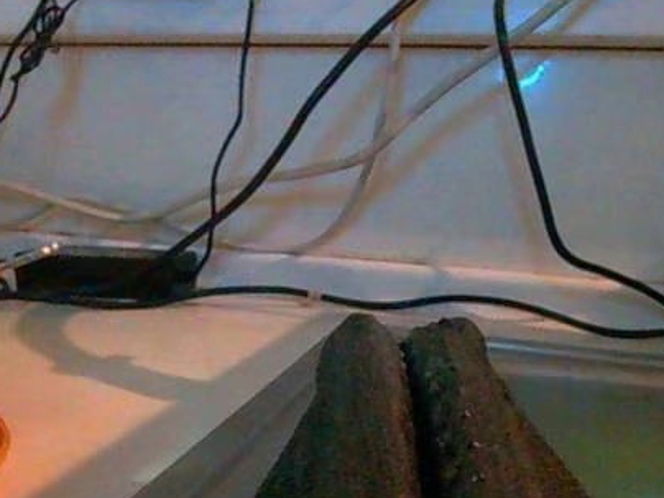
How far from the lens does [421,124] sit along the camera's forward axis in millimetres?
485

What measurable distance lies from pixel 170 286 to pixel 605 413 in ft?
1.065

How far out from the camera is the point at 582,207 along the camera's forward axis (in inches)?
18.38

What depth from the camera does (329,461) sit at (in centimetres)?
6.5

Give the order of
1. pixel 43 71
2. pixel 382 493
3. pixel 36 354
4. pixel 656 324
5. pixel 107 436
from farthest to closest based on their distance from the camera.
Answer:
pixel 43 71, pixel 656 324, pixel 36 354, pixel 107 436, pixel 382 493

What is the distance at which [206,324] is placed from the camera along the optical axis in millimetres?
458

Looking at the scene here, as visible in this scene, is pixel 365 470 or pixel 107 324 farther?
pixel 107 324

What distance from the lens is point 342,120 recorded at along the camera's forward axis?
1.636ft

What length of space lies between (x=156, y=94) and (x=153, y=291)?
159mm

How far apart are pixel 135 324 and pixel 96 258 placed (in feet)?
0.312

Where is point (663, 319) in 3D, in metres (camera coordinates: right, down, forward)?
(0.230, 0.049, 0.446)

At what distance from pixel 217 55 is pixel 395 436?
0.493 meters

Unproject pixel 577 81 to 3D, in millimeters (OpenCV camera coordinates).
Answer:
(169, -115, 455)

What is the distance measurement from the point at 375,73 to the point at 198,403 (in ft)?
0.914

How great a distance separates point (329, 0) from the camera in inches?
19.10

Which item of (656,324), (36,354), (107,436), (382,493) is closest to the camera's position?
(382,493)

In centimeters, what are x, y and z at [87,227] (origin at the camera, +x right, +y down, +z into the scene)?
(-20.7, -1.7, 57.3)

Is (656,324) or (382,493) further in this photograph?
(656,324)

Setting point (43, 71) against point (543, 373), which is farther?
point (43, 71)

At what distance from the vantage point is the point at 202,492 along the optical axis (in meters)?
0.231

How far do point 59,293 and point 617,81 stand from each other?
43.1 cm

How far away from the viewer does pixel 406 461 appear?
0.217ft

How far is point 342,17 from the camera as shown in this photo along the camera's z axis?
48.4cm
